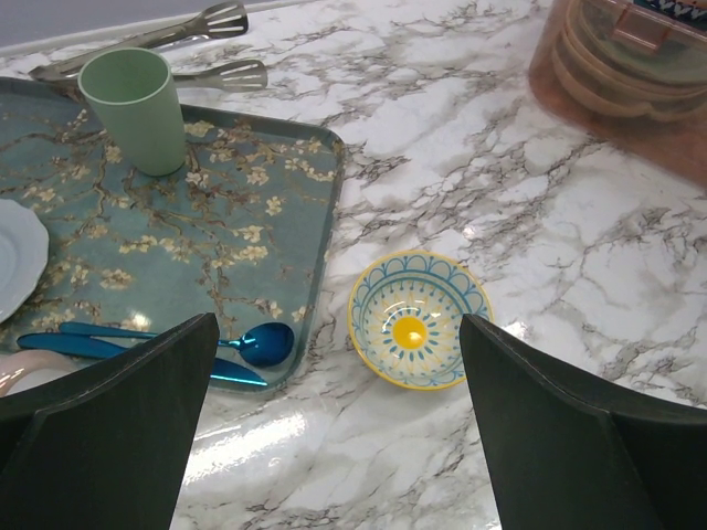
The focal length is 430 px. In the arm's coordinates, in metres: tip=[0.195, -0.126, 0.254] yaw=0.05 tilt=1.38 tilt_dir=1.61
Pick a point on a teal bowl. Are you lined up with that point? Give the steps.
Teal bowl: pixel (409, 303)
Going straight down, the gripper lands at: (330, 433)
Gap right in the picture ~ 0.070 m
Gap up in the picture ~ 0.115 m
Picture right, in the arm's axes = (cos(yaw), sin(yaw)) = (cos(0.05), sin(0.05)) = (0.999, 0.050)
Picture up, in the arm's axes = (-sin(yaw), cos(yaw)) = (-0.050, 0.999)
Move = gap right * picture right + gap up * picture up = 0.070 * (0.999, 0.050) + 0.115 * (-0.050, 0.999) = (0.064, 0.118) m
New position = tip + move = (0.195, -0.126) + (0.064, 0.118) = (0.259, -0.008) m
Length of the move = sqrt(0.064**2 + 0.118**2) = 0.134 m
Lined up (within 0.02 m)? 0.134 >= 0.02, so no
